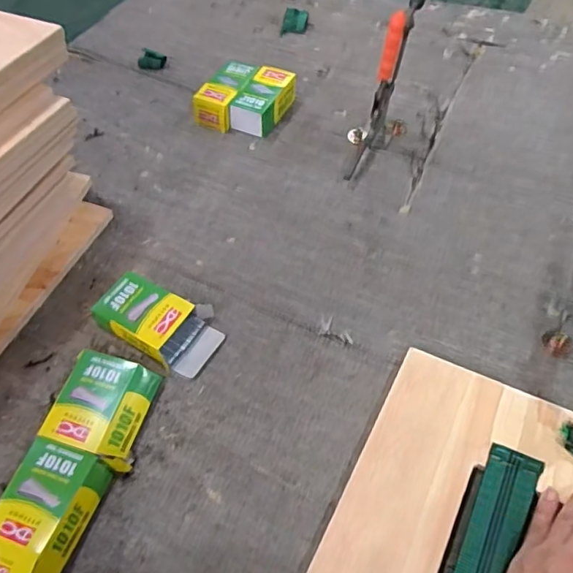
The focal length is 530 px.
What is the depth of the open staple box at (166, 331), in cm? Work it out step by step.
Endpoints: (108, 289), (212, 355)
Real span: about 15.4 cm
Span in pixels = sqrt((212 - 108)^2 + (355 - 289)^2) = 123 px
Distance from the camera = focal length * real span / span in pixels = 530 * 15.4 / 123 = 66.4 cm
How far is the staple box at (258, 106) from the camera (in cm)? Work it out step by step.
Endpoints: (287, 70), (240, 132)
Real span: about 13.2 cm
Span in pixels = sqrt((287 - 240)^2 + (132 - 70)^2) = 78 px
Distance from the camera = focal length * real span / span in pixels = 530 * 13.2 / 78 = 89.7 cm
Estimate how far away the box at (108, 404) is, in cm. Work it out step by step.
Endpoints: (125, 359), (82, 450)
Real span: about 11.4 cm
Span in pixels = sqrt((125 - 82)^2 + (450 - 359)^2) = 101 px
Distance from the camera = focal length * real span / span in pixels = 530 * 11.4 / 101 = 59.8 cm
